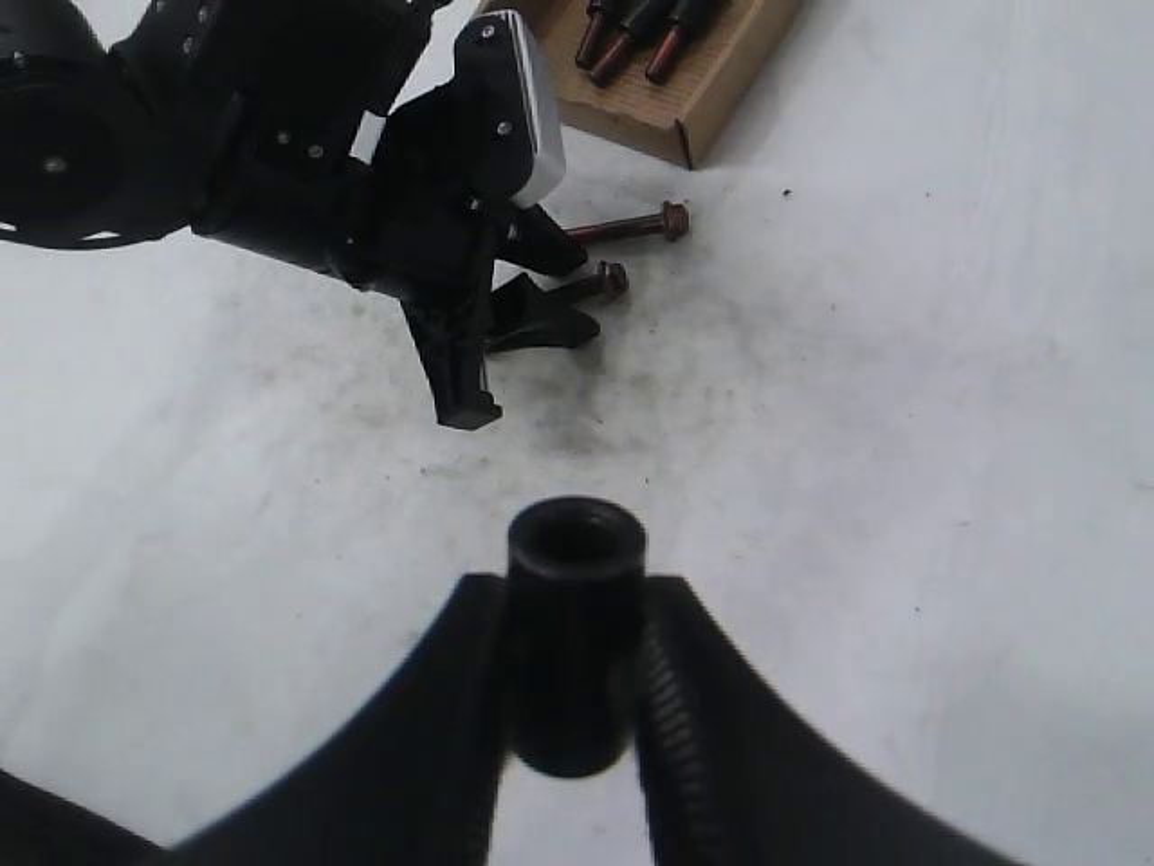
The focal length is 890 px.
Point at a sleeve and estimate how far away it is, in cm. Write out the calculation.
Position in the image: (572, 670)
Edges: (567, 778), (579, 497)
Apparent span = sqrt((579 - 567)^2 + (778 - 497)^2) = 281 px
True span: about 3.6 cm
Depth = focal length * true span / apparent span = 890 * 3.6 / 281 = 11.4 cm
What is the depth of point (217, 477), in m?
0.492
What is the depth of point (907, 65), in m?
0.439
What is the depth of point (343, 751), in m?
0.076
